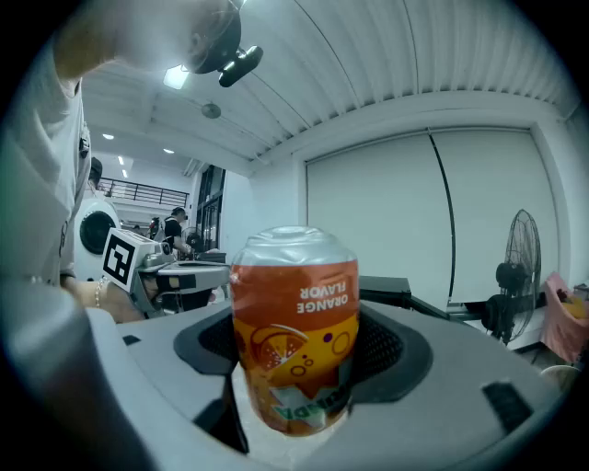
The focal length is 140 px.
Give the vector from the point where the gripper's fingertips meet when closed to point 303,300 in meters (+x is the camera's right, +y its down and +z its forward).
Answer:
(0.010, -0.027, -0.054)

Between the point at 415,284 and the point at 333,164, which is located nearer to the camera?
the point at 415,284

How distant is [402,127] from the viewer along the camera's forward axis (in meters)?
1.067

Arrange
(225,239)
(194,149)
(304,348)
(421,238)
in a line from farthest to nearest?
(225,239) → (194,149) → (421,238) → (304,348)

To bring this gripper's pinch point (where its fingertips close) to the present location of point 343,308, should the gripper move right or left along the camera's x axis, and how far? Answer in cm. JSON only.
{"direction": "right", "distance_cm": 2.9}

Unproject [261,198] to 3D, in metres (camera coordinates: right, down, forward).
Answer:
(-0.559, -0.600, 2.209)

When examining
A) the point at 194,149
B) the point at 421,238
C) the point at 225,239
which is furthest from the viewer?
the point at 225,239

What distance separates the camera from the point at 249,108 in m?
1.228

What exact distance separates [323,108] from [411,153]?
1127mm

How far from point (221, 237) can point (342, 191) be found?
9.095ft

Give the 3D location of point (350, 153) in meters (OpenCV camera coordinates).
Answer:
(0.687, -1.034, 1.550)

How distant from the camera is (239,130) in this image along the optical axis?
5.124 feet

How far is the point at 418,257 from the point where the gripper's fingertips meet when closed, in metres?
1.606

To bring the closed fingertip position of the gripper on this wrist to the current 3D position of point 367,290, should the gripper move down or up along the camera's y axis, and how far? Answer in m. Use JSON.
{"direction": "down", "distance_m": 0.240}

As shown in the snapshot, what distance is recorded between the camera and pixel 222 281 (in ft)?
0.588

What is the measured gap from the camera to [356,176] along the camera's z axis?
151.3 centimetres

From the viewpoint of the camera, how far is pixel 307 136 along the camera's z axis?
1618mm

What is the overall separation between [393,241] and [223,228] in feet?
10.440

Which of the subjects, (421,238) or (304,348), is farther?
(421,238)

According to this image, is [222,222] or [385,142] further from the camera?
[222,222]

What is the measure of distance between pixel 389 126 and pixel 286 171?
56.23 inches

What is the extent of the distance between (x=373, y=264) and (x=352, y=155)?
1343mm

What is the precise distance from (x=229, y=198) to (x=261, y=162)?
1.220 m

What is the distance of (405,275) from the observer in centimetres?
118.9

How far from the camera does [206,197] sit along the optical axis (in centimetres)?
455.5

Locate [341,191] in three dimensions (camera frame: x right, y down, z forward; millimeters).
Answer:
(565, -528, 1624)

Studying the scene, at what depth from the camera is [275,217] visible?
2.005m
